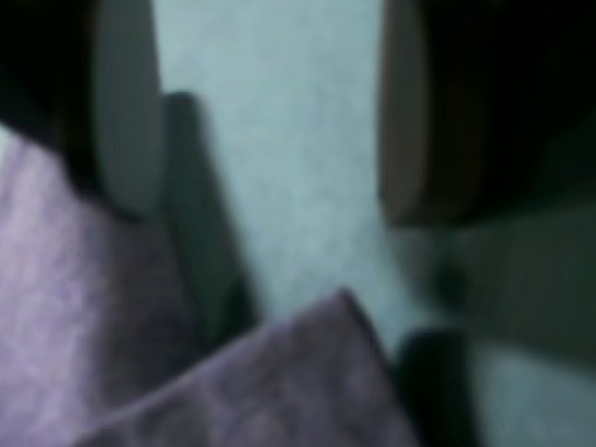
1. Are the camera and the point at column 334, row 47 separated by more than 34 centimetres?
no
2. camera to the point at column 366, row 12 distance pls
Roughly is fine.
15 centimetres
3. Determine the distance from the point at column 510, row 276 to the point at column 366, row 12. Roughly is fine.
6 centimetres
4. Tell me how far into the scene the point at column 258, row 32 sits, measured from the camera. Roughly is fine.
17 centimetres
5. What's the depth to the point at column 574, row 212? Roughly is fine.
10 centimetres
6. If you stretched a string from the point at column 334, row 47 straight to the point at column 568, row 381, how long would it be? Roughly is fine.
8 centimetres
